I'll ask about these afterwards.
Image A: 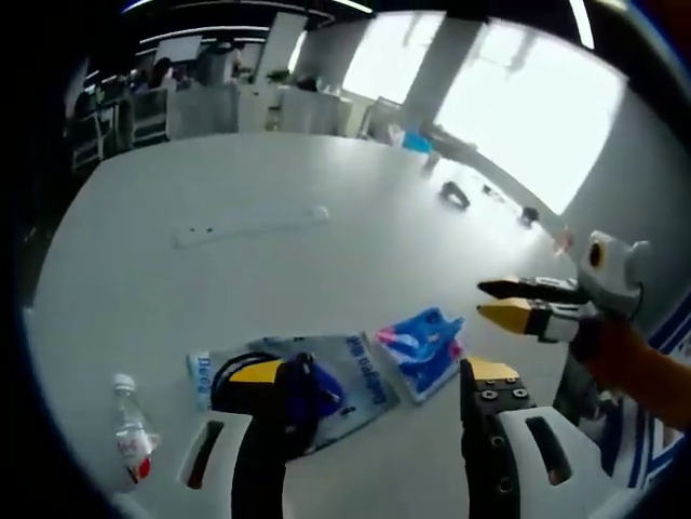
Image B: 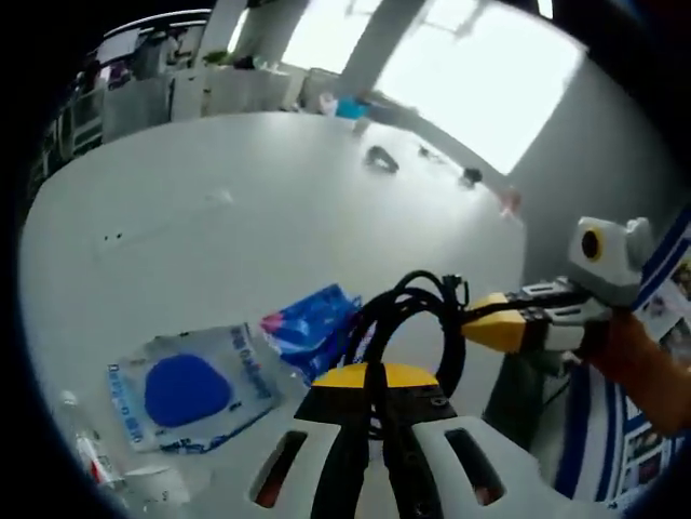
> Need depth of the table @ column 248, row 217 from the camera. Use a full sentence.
The camera depth at the table @ column 248, row 217 is 36.1 cm.
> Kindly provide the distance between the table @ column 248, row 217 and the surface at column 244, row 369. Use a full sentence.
Measured point to point, the table @ column 248, row 217 and the surface at column 244, row 369 are 26.3 cm apart.
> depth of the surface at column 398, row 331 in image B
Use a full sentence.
The distance between the lens and the surface at column 398, row 331 in image B is 34.1 cm.
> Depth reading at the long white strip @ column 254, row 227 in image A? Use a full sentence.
From where the picture was taken, the long white strip @ column 254, row 227 in image A is about 36.2 cm away.
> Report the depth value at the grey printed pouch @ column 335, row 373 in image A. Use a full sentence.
The estimated depth of the grey printed pouch @ column 335, row 373 in image A from the camera is 23.9 cm.
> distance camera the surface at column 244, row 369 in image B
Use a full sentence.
The z-distance from the camera to the surface at column 244, row 369 in image B is 20.4 cm.
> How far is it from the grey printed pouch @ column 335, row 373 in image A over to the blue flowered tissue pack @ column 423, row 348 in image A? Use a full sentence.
The distance of the grey printed pouch @ column 335, row 373 in image A from the blue flowered tissue pack @ column 423, row 348 in image A is about 12.4 cm.
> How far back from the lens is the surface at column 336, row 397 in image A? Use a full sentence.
Measured from the camera, the surface at column 336, row 397 in image A is 19.8 cm away.
